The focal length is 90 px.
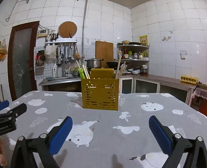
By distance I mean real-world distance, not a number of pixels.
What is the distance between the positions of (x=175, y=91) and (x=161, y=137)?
129.3 cm

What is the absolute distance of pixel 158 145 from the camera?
0.527 feet

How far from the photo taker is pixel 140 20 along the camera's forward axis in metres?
1.86

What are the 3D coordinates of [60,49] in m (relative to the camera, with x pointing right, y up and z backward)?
(-0.761, 0.607, -1.437)

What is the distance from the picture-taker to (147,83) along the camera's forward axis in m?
1.40

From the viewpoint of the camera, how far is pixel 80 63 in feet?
5.62

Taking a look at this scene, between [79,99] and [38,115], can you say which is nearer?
[38,115]

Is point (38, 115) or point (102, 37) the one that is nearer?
point (38, 115)

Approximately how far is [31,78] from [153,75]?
2.37m

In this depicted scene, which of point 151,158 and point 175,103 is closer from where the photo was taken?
point 151,158

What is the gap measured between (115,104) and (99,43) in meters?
1.72

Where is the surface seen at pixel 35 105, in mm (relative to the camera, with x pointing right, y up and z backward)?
(-346, -104, -373)

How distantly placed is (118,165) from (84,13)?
2.22 metres

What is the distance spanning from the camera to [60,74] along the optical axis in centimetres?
156.0

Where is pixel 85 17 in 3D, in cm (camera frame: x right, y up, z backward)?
(-39.6, 138.9, -154.6)

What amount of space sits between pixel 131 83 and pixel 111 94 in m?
1.38

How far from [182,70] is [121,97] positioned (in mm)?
1552

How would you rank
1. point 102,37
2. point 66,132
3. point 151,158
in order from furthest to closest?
point 102,37, point 151,158, point 66,132

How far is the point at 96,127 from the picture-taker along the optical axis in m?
0.26

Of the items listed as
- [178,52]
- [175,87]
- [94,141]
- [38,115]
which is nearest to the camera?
[94,141]

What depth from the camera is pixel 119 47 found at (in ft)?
6.69

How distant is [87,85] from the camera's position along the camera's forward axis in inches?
14.44

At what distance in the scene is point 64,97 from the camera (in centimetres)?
50.3
